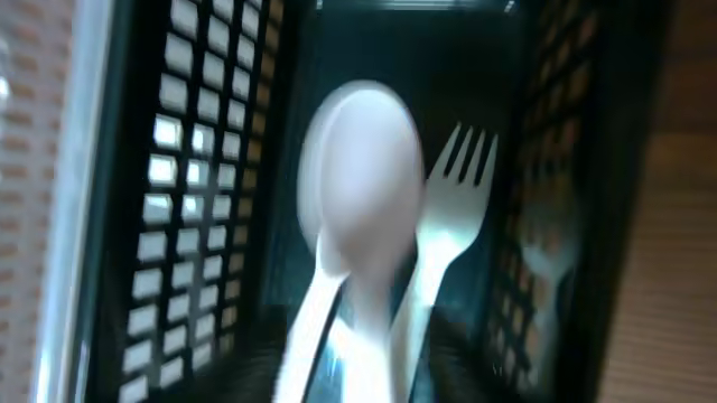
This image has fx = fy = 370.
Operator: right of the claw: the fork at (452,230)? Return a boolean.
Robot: true
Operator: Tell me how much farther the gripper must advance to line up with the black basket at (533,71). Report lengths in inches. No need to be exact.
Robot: around 3in
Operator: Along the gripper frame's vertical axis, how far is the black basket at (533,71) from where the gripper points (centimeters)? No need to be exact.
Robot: 6cm up
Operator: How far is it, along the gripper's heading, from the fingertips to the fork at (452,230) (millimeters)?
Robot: around 59mm
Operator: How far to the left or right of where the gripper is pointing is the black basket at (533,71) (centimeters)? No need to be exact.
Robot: 7cm to the right
